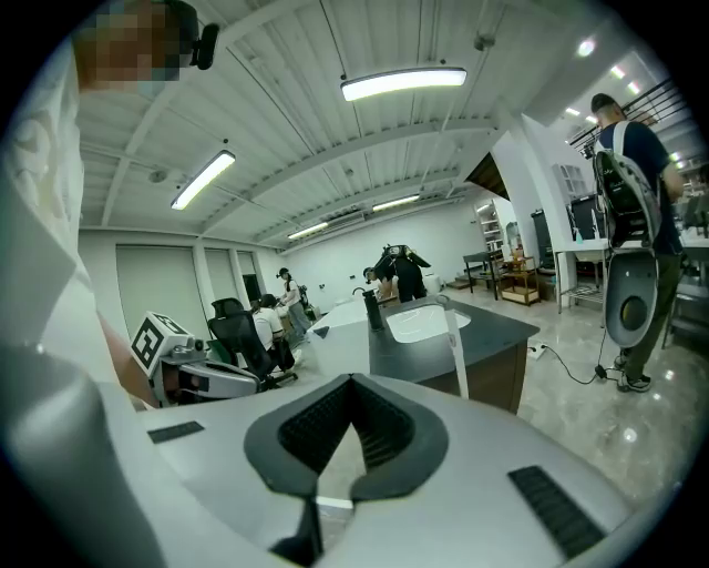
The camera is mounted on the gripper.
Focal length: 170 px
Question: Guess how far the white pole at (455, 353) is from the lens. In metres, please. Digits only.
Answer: 0.311

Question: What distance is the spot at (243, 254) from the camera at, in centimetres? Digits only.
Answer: 396.7

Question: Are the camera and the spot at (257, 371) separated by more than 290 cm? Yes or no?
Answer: no

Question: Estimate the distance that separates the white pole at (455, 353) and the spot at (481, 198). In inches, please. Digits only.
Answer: 233.0

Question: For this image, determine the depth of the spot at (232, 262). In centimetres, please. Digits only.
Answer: 353.4

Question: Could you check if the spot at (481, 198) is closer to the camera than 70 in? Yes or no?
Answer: no

